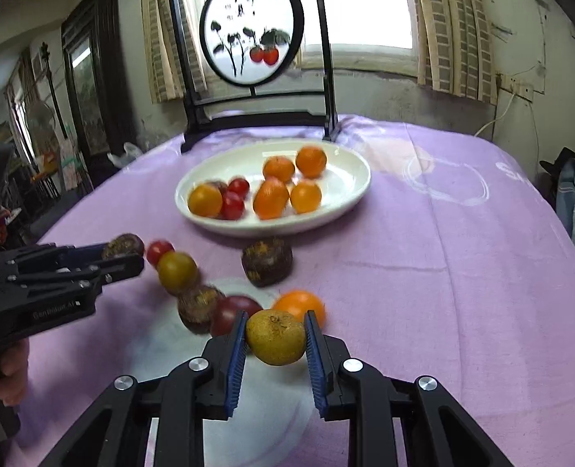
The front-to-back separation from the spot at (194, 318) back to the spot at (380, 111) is 80.2 centimetres.
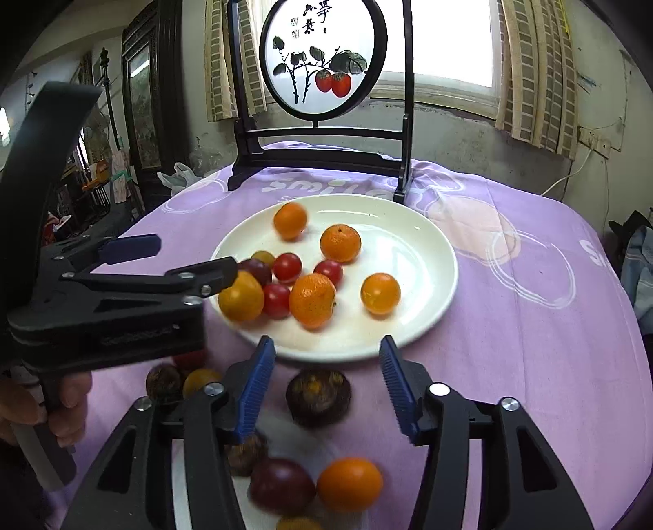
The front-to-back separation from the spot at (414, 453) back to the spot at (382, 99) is 67.9 centimetres.
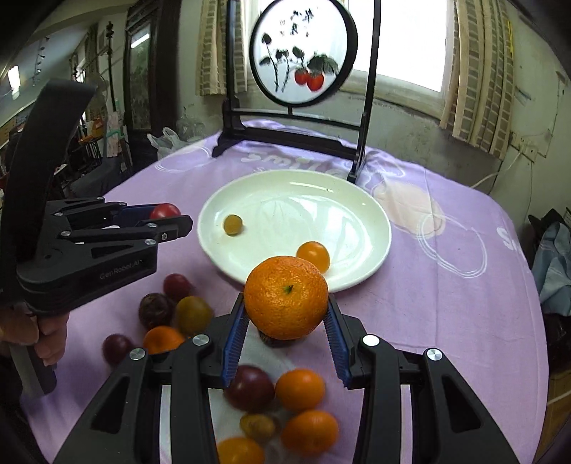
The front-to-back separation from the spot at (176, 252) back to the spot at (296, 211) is 6.3 centimetres.
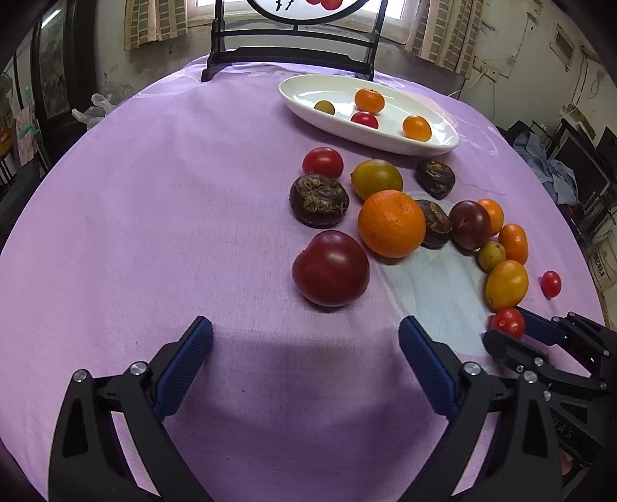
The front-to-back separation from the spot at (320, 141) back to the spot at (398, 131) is 3.9 centimetres.
